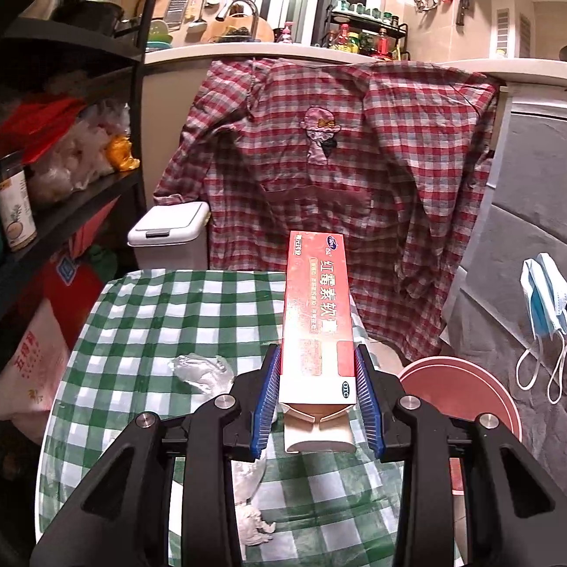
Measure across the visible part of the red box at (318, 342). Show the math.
Physical size ≈ 3.3 cm
Endpoints: (282, 340), (353, 344)
Apparent size = √((353 − 282)² + (344 − 340)²) = 71 px
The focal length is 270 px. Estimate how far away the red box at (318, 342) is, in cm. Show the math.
Depth = focal length × physical size / apparent size = 270 × 3.3 / 71 = 12.5 cm
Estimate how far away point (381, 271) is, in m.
0.733
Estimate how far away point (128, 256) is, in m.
0.729
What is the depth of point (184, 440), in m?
0.063
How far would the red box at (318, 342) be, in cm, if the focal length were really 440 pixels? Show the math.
Depth = focal length × physical size / apparent size = 440 × 3.3 / 71 = 20.5 cm
